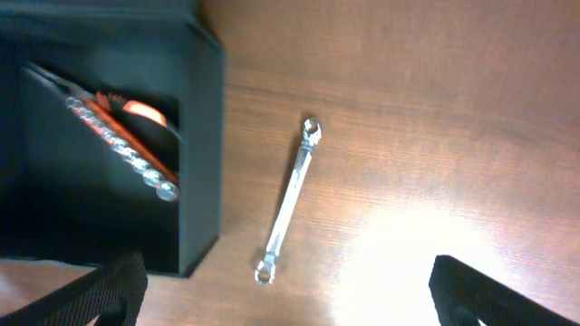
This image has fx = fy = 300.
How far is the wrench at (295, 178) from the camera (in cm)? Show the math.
True span ~ 17.5 cm
Endpoints: (261, 284), (316, 118)
Span in the image = sqrt((316 - 261)**2 + (284 - 118)**2) = 175 px
Distance = focal length * true span / span in the image = 300 * 17.5 / 175 = 30.0 cm
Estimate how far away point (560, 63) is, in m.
0.25
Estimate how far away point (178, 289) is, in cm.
30.5
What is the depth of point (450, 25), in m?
0.25
